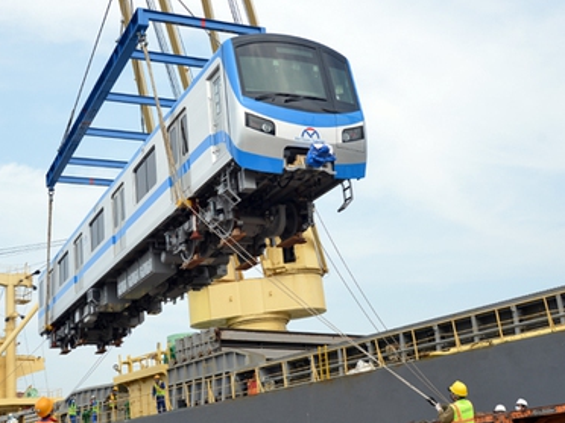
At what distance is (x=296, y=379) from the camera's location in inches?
652

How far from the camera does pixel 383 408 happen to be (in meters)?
14.0

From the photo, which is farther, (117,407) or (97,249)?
(117,407)

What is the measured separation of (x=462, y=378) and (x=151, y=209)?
5808mm

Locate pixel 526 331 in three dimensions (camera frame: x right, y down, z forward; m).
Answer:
(3.91, 1.93, 13.31)

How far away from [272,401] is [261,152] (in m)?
6.86

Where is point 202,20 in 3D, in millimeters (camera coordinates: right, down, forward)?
(-1434, -3435, 14264)

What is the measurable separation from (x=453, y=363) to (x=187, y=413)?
23.5 feet

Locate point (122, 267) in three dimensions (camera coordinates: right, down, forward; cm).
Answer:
(-321, 112, 1577)

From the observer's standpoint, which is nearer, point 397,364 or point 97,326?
point 397,364

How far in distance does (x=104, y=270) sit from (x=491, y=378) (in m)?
7.66

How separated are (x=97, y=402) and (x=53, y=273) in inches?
215

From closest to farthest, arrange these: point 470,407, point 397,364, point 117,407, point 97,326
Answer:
point 470,407 → point 397,364 → point 97,326 → point 117,407

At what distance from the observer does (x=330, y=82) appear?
1172 centimetres

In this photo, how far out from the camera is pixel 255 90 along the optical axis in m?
11.0

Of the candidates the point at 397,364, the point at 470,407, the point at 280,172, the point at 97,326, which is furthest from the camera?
the point at 97,326

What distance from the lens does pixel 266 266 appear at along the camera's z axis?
22.5m

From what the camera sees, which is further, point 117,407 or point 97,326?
point 117,407

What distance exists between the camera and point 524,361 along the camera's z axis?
12.5 metres

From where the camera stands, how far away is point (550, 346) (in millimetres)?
12161

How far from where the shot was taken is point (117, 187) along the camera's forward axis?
1533 cm

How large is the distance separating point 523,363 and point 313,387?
165 inches

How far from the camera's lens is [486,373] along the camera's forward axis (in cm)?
1289
